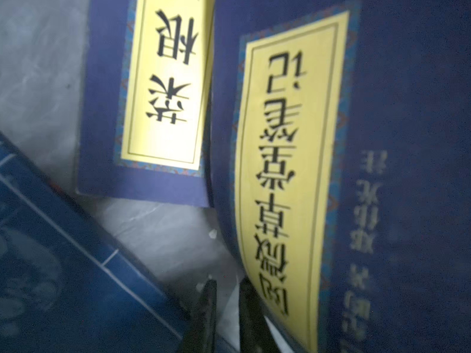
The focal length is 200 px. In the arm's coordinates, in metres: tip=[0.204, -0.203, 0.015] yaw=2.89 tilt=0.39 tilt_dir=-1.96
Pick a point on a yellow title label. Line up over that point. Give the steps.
Yellow title label: at (288, 151)
Spot straight below the gripper: (226, 278)
Offset right in the image: about 0.012 m
Offset up in the image: about 0.061 m
Image right, in the arm's axes = (cos(yaw), sin(yaw)) = (cos(2.89), sin(2.89)) = (-0.969, 0.249)
Image up, in the arm's axes = (-sin(yaw), cos(yaw)) = (-0.249, -0.969)
Move = offset right * image right + offset up * image up = 0.012 * (-0.969, 0.249) + 0.061 * (-0.249, -0.969) = (-0.027, -0.056) m
Target = tip + move = (0.204, -0.203) + (-0.027, -0.056) = (0.177, -0.259) m
Distance to move = sqrt((-0.027)^2 + (-0.056)^2) = 0.062 m
Already lined up (within 0.02 m)? 0.062 >= 0.02, so no
